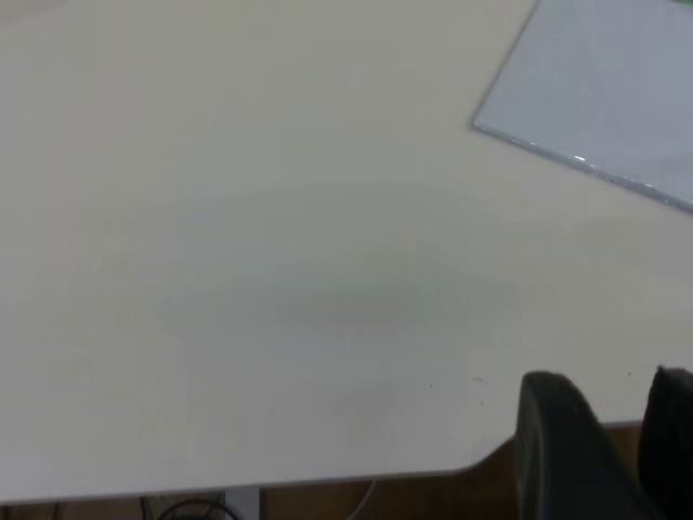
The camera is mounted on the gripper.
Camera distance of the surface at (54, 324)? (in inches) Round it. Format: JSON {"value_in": 19}
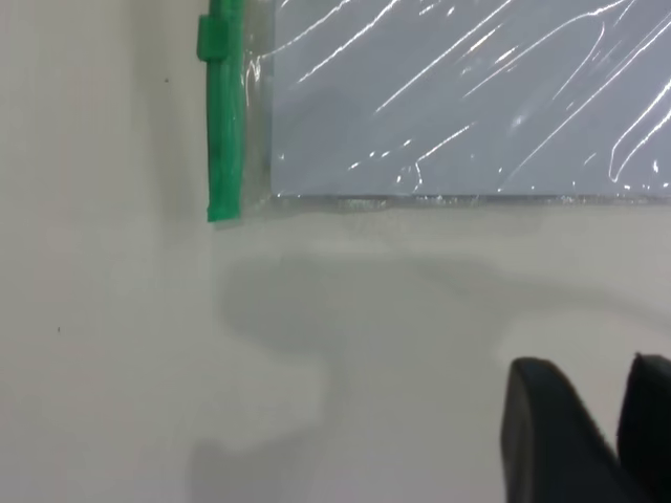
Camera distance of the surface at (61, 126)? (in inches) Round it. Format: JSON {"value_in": 9}
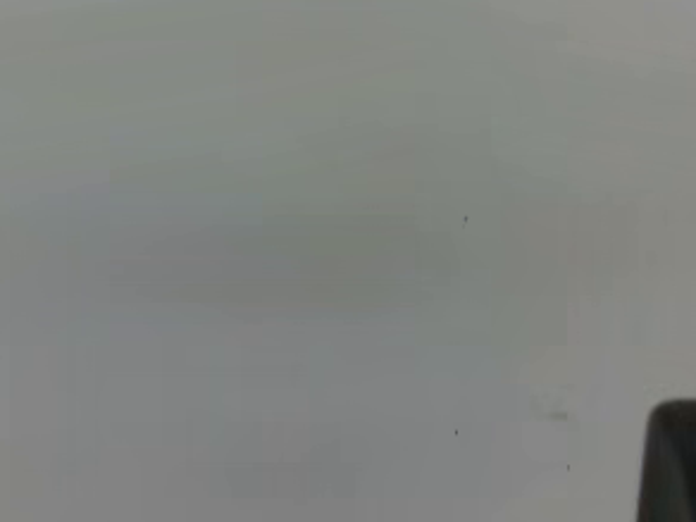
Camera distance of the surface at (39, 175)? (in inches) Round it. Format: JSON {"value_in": 20}
